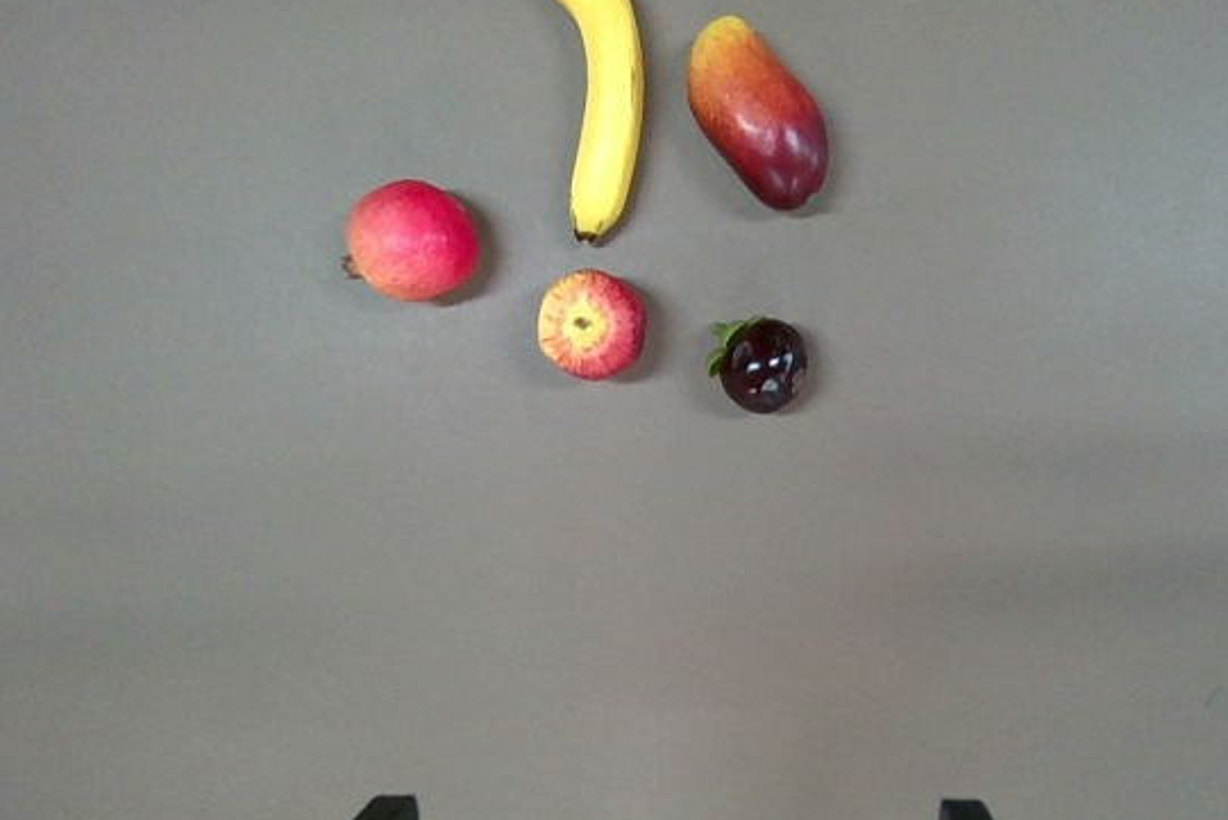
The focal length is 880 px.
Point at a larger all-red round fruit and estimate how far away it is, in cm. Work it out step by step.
Position in the image: (411, 235)
Edges: (348, 240), (477, 240)
Size in the image = 477 - 348 = 129 px
Physical size ≈ 7.8 cm
Distance from the camera = focal length × physical size / size in the image = 880 × 7.8 / 129 = 53.2 cm
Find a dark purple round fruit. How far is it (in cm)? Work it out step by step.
Position in the image: (759, 360)
Edges: (709, 364), (806, 364)
Size in the image = 806 - 709 = 97 px
Physical size ≈ 6.6 cm
Distance from the camera = focal length × physical size / size in the image = 880 × 6.6 / 97 = 59.9 cm
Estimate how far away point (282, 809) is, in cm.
69.7
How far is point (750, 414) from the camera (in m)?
0.618
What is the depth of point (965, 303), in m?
0.595
